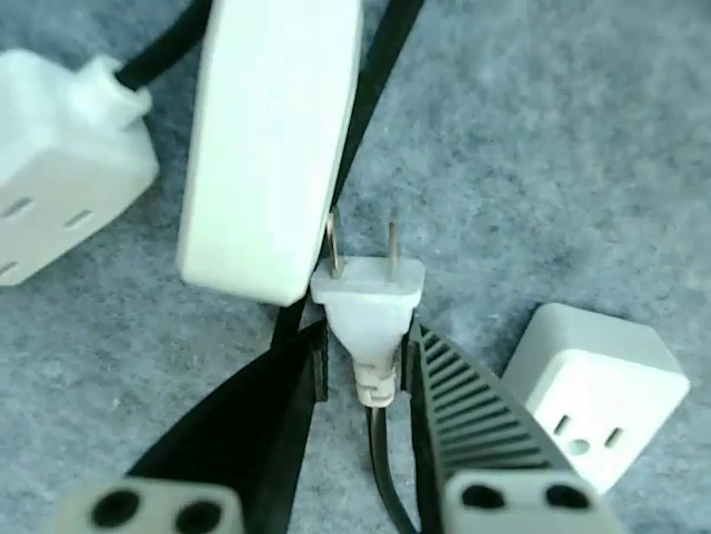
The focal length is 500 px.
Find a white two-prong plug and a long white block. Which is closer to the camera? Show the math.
White two-prong plug: pixel (367, 298), depth ≈ 10.7 cm
Long white block: pixel (272, 134), depth ≈ 7.1 cm
Comparison: 7.1 < 10.7
Closer to the camera: long white block
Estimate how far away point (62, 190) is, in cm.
8.8
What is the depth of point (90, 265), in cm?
12.2
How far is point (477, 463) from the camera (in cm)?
8.3
